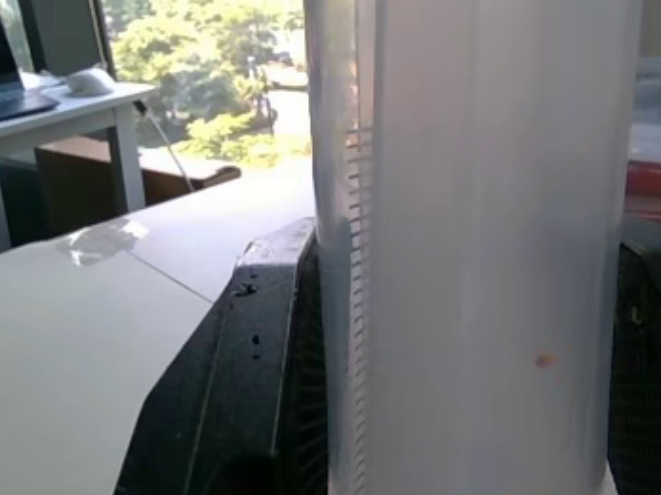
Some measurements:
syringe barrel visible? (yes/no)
yes
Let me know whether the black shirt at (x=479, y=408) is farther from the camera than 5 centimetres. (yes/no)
no black shirt in view
